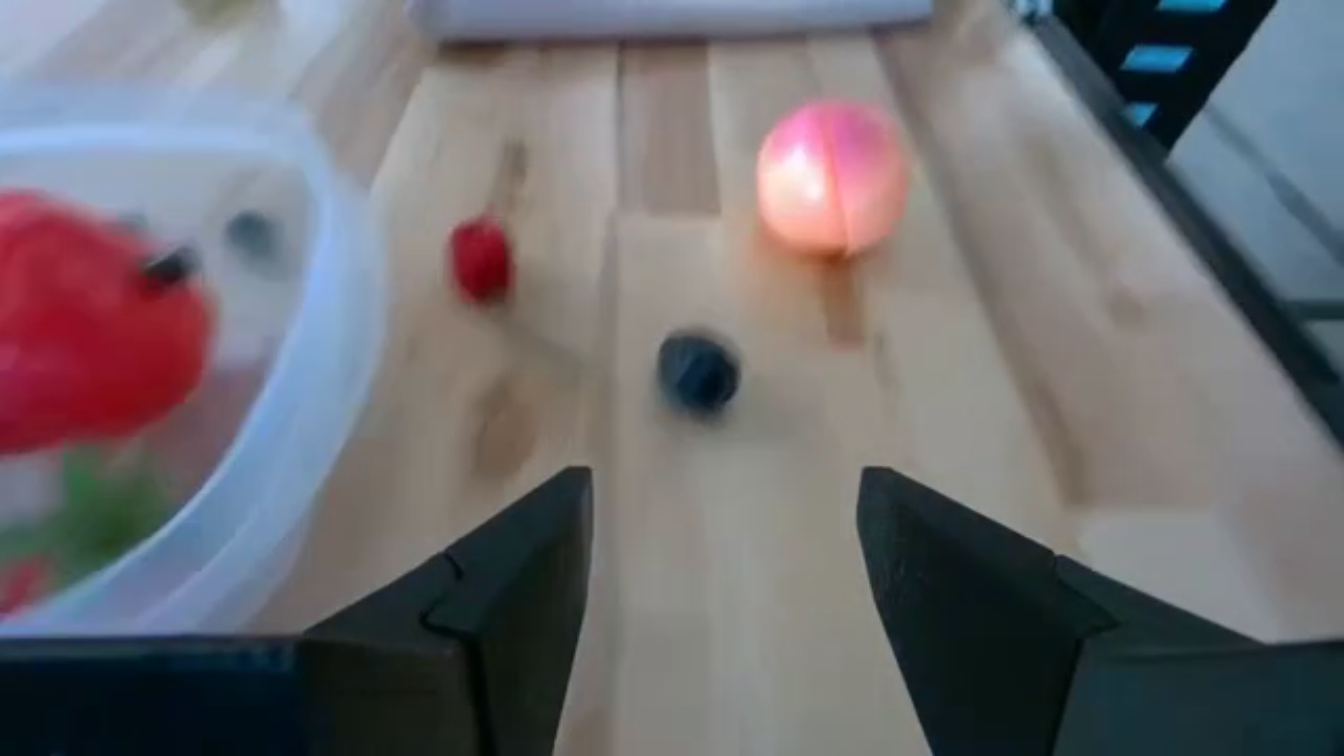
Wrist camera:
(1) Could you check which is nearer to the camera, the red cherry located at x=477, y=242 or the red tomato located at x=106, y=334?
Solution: the red tomato
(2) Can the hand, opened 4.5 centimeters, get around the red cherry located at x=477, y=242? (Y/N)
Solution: Y
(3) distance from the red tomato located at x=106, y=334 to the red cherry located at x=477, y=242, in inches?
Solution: approximately 3.7 inches
